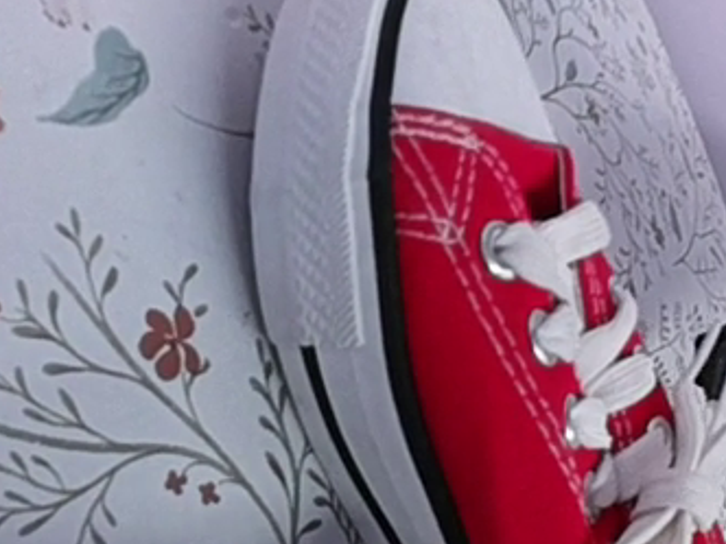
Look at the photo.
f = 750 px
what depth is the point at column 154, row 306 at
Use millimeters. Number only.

117

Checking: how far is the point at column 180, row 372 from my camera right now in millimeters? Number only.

117

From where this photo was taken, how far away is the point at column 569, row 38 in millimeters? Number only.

354

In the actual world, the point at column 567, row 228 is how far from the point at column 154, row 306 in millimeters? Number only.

78

